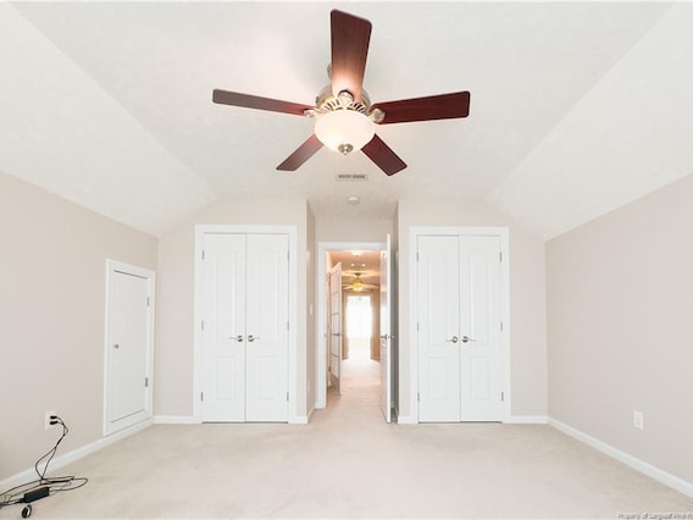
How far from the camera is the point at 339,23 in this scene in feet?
5.70

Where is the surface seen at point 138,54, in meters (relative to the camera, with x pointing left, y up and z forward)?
(1.11, 1.10, 2.51)

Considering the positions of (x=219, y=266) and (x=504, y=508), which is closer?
(x=504, y=508)

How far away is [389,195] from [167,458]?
10.7 feet

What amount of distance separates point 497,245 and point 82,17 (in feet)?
14.0

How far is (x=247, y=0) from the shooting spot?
6.90ft

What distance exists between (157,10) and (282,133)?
143 cm

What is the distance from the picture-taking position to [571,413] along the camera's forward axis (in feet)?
14.5

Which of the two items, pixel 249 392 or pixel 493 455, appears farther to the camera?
pixel 249 392

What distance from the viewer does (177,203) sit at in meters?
4.75

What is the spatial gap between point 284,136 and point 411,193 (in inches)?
71.7

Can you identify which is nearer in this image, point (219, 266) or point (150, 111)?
point (150, 111)

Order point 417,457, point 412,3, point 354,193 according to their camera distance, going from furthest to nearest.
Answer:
point 354,193 → point 417,457 → point 412,3

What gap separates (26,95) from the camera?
2.62 m

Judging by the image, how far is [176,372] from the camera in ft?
16.7

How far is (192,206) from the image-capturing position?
5026mm

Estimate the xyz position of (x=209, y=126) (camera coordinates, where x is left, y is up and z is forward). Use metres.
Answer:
(0.99, 0.97, 3.39)

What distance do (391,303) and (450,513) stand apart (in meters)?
2.67

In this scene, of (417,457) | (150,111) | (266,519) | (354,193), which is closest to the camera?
(266,519)

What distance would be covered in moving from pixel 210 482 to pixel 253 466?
1.34ft

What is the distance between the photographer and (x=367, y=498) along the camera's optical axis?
2927mm

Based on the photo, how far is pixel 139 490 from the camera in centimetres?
312

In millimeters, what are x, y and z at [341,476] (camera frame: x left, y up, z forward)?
(38, -1555, 3328)
